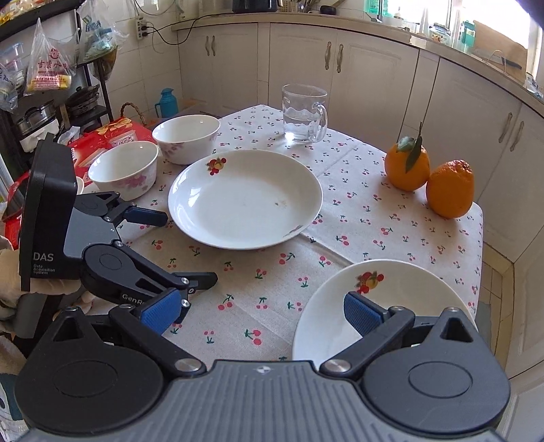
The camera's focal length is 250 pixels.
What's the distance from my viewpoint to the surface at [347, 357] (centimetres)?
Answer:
About 6.0 centimetres
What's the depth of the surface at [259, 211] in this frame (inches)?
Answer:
About 12.3 inches
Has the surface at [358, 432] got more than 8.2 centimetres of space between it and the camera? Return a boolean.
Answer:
False
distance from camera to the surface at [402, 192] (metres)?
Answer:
About 0.357 metres
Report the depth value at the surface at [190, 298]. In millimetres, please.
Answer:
About 229 millimetres
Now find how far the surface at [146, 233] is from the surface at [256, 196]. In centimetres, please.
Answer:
About 14.8 centimetres
